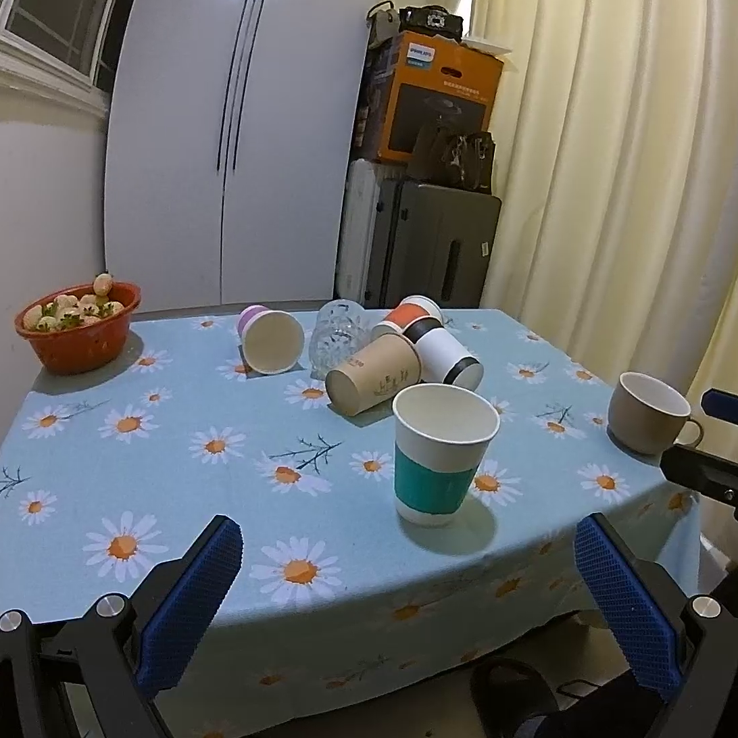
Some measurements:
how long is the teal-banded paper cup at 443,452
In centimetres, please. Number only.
11
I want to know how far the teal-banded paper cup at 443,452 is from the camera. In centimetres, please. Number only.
27
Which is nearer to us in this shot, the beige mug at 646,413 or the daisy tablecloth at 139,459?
daisy tablecloth
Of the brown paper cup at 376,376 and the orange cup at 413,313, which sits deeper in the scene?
orange cup
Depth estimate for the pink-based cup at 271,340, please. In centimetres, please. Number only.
46
